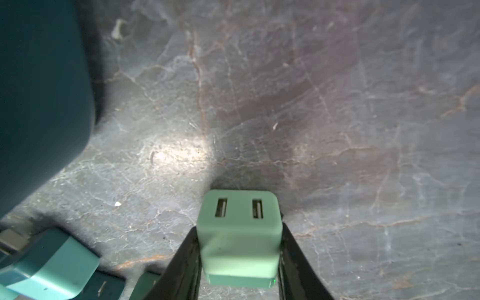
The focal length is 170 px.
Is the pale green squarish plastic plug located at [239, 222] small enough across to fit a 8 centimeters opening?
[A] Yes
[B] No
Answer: [A] Yes
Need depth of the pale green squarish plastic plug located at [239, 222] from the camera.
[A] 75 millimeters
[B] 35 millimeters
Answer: [A] 75 millimeters
